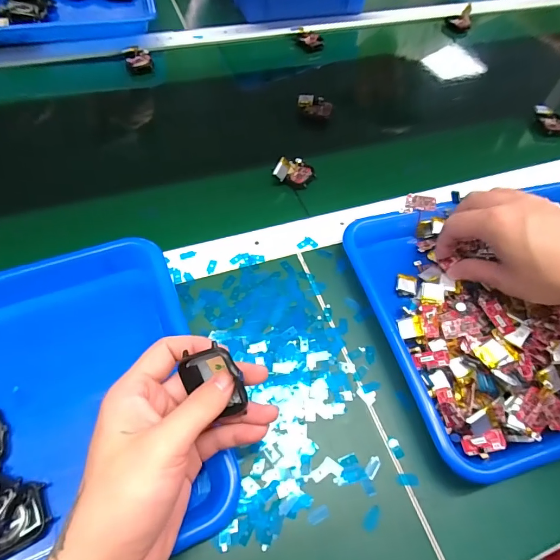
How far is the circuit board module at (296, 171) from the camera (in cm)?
45.1
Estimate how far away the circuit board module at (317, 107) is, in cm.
53.5
